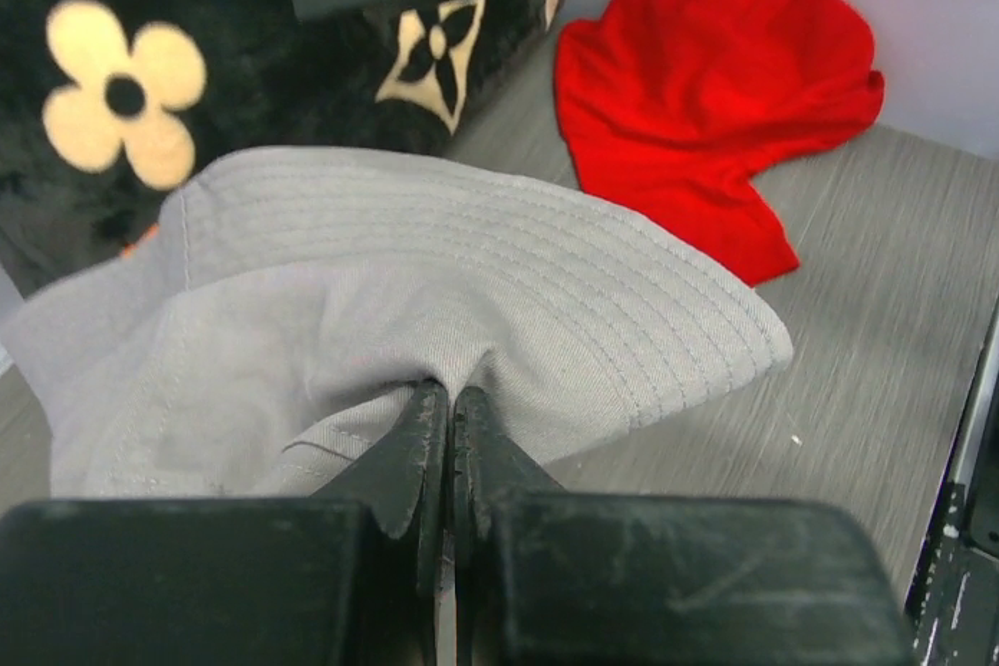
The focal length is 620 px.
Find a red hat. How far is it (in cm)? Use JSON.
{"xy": [719, 81], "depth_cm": 58.0}
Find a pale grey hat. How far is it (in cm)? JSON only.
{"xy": [346, 271], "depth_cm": 17.6}
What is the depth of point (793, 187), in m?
0.58
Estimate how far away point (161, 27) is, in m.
0.38
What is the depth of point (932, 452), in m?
0.46
